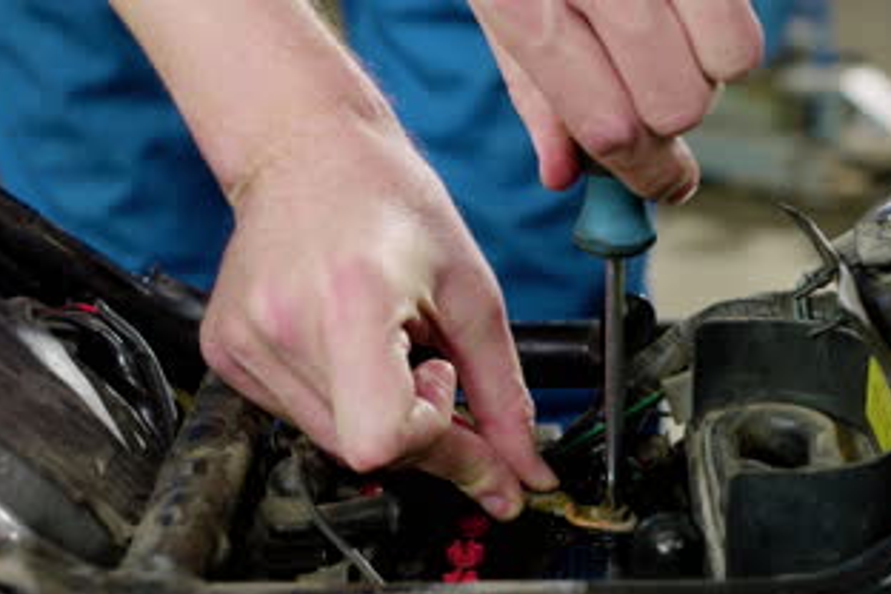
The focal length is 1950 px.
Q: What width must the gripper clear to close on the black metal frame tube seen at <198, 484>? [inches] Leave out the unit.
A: 1.2
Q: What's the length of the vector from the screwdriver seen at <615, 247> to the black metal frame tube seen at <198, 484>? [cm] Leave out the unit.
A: 18.0
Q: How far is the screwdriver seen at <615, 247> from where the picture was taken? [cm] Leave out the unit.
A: 73.7
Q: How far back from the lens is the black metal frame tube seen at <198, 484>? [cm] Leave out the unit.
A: 72.6
